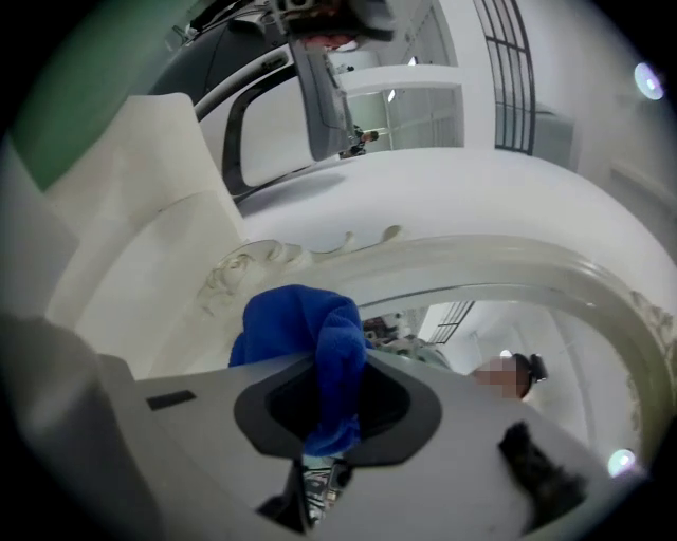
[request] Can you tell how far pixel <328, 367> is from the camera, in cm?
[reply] 8.0cm
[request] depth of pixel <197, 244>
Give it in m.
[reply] 0.222m
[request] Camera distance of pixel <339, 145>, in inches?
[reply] 19.1in
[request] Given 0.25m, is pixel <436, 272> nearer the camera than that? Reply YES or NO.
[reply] YES
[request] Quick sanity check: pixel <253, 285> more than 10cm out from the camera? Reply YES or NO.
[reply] YES
